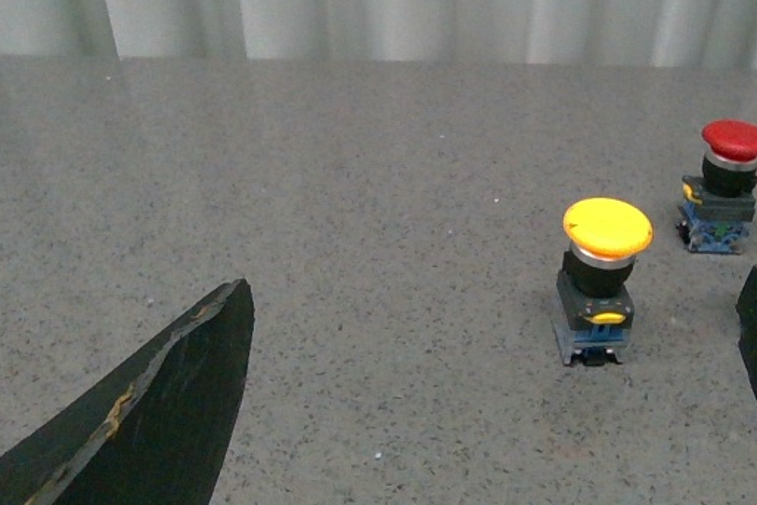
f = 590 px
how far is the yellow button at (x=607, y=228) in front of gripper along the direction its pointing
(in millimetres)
That'd be 134mm.
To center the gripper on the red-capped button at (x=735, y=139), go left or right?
Looks like right.
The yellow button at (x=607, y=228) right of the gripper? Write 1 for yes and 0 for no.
1
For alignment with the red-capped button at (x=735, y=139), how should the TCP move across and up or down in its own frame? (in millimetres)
Move the gripper 160mm to the right and 79mm down.
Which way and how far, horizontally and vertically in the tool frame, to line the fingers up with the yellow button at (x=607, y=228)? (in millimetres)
In the gripper's own frame, pointing the fingers straight at the yellow button at (x=607, y=228) calls for a shift of 68mm to the right and 82mm down.
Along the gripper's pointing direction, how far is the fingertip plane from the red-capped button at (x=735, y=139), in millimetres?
That'd be 213mm.
